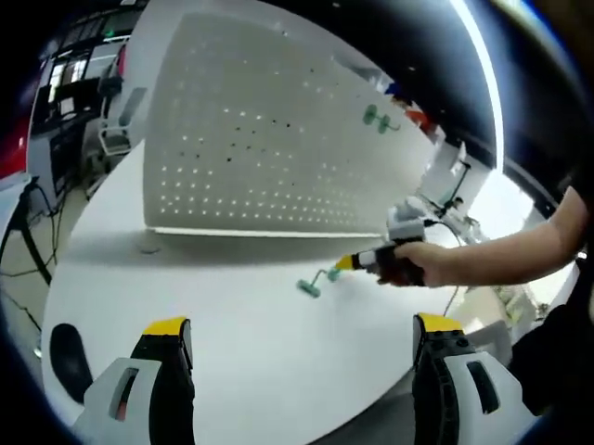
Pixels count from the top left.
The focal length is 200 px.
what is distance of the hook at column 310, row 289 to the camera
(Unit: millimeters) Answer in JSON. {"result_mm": 335}
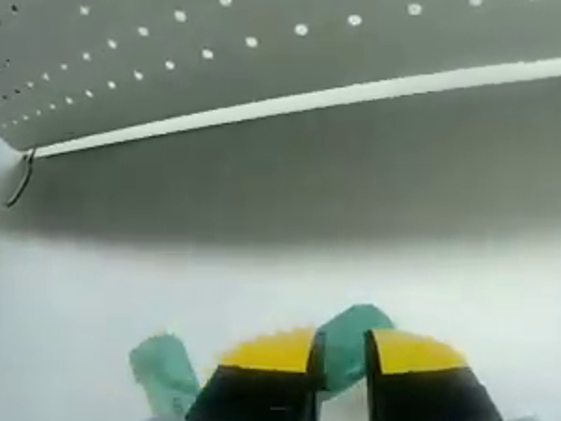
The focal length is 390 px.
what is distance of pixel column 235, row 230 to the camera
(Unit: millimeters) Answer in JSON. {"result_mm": 192}
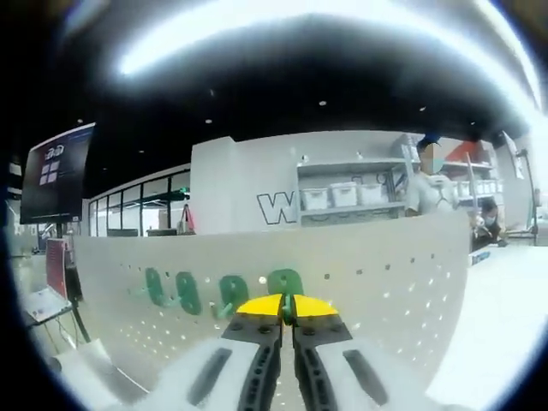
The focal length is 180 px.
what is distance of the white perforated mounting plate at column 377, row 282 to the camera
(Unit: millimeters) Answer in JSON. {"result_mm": 128}
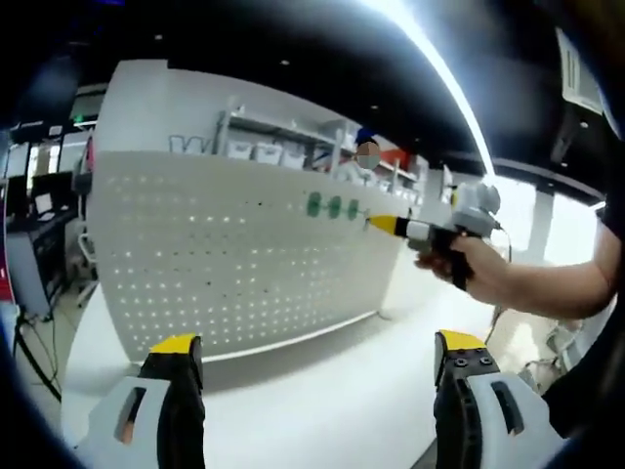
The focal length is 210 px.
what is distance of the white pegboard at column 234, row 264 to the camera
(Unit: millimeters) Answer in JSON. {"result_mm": 313}
